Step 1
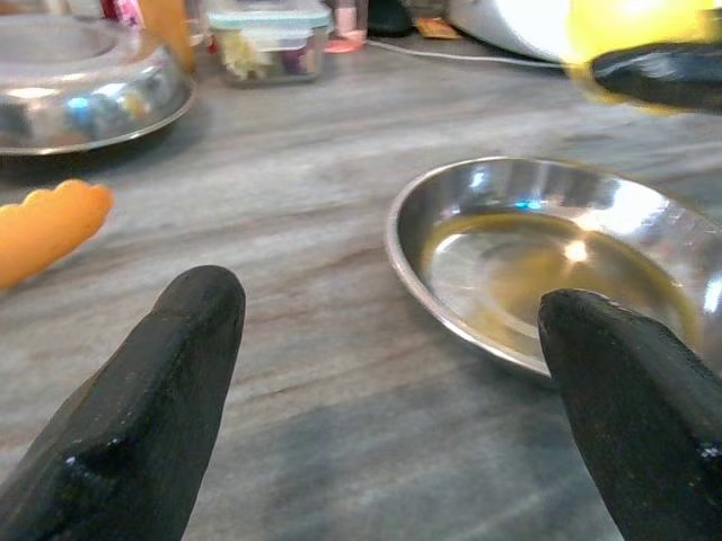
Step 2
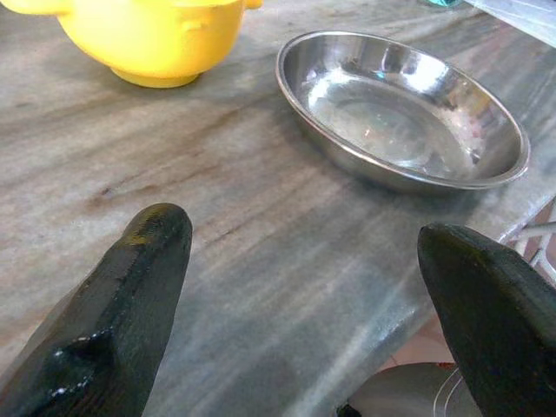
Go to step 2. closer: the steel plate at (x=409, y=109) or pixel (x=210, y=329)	pixel (x=210, y=329)
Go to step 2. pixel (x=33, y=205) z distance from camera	0.13m
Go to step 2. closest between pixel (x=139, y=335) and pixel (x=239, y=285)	pixel (x=139, y=335)
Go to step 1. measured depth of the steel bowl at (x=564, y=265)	0.22m
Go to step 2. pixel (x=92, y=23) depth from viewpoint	0.16m
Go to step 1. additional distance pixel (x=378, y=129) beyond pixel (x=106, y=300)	0.15m
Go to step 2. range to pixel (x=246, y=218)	0.15m
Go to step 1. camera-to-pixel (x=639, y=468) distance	0.07m
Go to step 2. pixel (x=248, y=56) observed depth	0.25m
